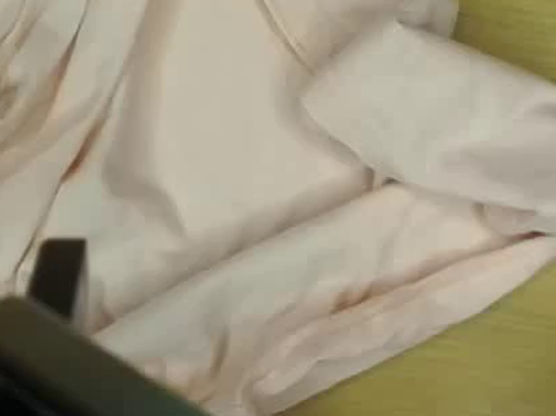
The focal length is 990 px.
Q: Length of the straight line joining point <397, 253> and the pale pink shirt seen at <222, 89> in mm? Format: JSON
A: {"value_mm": 109}
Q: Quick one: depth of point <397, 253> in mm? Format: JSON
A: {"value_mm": 462}
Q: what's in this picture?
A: a pale pinkish piece of clothing lies rumpled on a yellowish surface, with part of a dark gripper at the lower left.
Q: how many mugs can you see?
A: none
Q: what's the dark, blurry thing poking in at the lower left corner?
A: part of the gripper
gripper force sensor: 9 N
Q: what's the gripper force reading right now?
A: the gripper force sensor reads 9 N.
